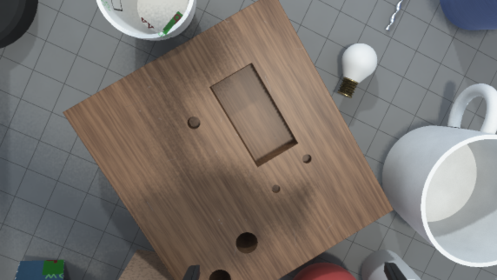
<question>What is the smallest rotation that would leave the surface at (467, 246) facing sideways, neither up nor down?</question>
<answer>1 deg</answer>
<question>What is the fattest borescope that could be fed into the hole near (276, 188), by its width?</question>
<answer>0.6cm</answer>
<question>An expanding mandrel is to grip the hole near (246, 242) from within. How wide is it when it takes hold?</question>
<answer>1.6cm</answer>
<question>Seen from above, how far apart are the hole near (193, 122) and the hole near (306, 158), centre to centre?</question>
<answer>8.5cm</answer>
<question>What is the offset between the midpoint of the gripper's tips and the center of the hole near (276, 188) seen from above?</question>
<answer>0.5cm</answer>
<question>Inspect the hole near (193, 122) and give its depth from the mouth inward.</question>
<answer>1.2cm</answer>
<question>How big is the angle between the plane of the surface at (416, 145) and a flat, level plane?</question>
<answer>88 deg</answer>
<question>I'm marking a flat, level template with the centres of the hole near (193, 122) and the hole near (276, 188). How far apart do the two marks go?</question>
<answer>7.6cm</answer>
